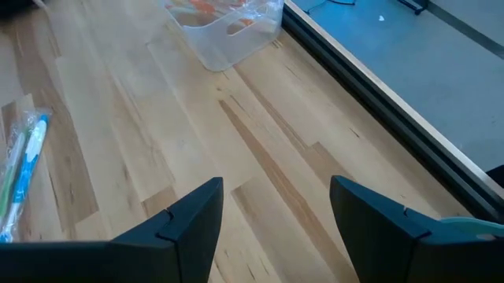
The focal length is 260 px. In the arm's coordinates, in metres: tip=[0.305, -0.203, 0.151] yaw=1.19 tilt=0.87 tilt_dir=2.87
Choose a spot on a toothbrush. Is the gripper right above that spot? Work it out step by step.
Toothbrush: at (34, 146)
Going straight down, the gripper lands at: (289, 238)
Error right in the image ≈ -0.312 m
Error up in the image ≈ 0.110 m
Image right, in the arm's axes = (cos(yaw), sin(yaw)) = (cos(1.19), sin(1.19)) = (0.372, 0.928)
Image up, in the arm's axes = (-sin(yaw), cos(yaw)) = (-0.928, 0.372)
Move = error right × image right + error up × image up = -0.312 × (0.372, 0.928) + 0.110 × (-0.928, 0.372) = (-0.218, -0.249) m
New position = tip + move = (0.305, -0.203) + (-0.218, -0.249) = (0.087, -0.452) m
Distance to move = √((-0.218)² + (-0.249)²) = 0.331 m
Lined up (within 0.02 m)? 0.331 ≥ 0.02, so no
